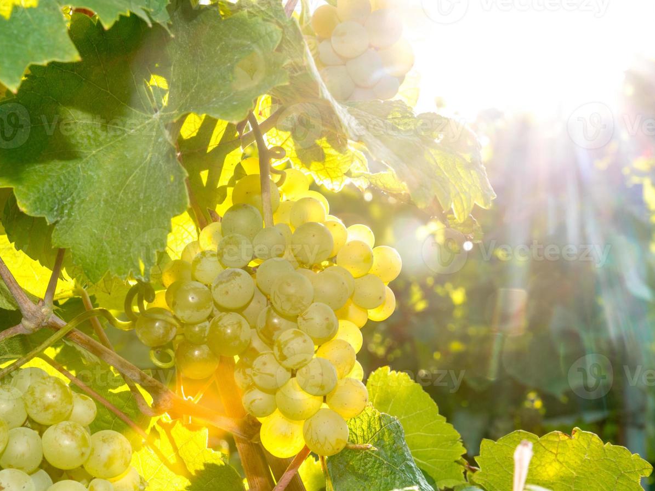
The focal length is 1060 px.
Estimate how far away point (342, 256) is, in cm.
38.7
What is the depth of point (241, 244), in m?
0.366
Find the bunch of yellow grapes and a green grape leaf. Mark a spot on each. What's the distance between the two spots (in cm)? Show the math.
Bunch of yellow grapes: at (278, 310), depth ≈ 36.1 cm
Green grape leaf: at (93, 150), depth ≈ 36.4 cm
Offset in the image plane ≈ 8.4 cm
Depth offset = 36.4 - 36.1 = 0.3 cm
Straight-line distance = √(offset in the image plane² + depth offset²) = √(8.4² + 0.3²) = 8.4 cm
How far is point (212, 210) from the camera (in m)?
0.414
